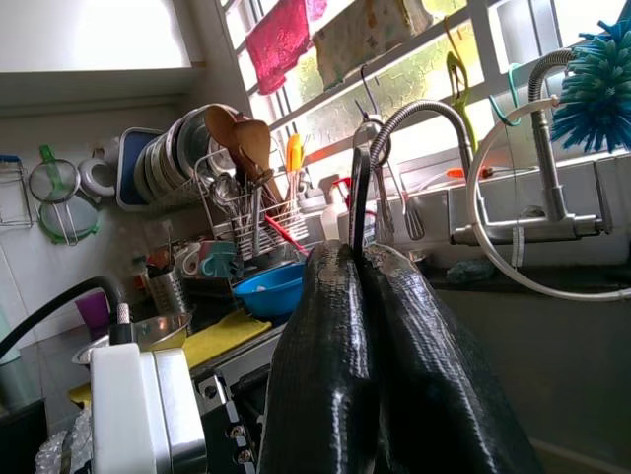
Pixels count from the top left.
what is distance of the surface at (470, 187) to the camera

51.5 centimeters.

what is distance of the surface at (126, 449) to the camera

9.1 centimeters.

what is distance of the surface at (488, 136) to the camera

48.8 centimeters.

what is distance of the surface at (306, 148) to the camera

89.4 centimeters.

what is distance of the surface at (171, 306) to the camera

83.7 centimeters.

what is distance of the surface at (317, 190) to the camera

86.5 centimeters.

Say the depth of the surface at (415, 181).

74.1 centimeters.

